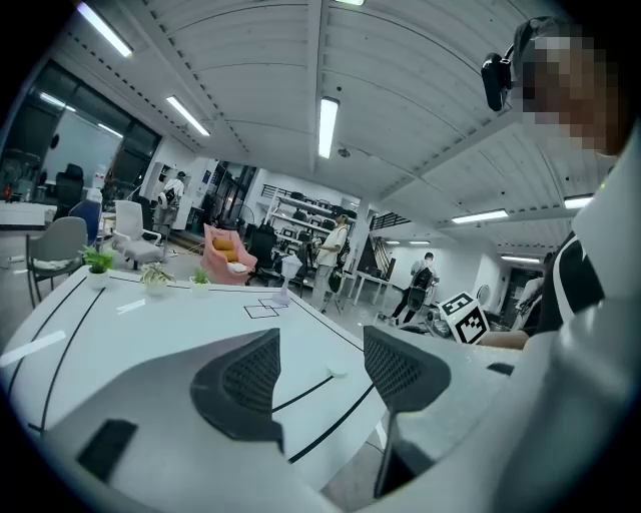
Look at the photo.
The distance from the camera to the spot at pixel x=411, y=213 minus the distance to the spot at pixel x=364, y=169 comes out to three feet.
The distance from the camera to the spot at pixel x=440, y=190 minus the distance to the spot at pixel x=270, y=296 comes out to six feet.
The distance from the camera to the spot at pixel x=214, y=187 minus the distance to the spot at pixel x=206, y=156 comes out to four feet.
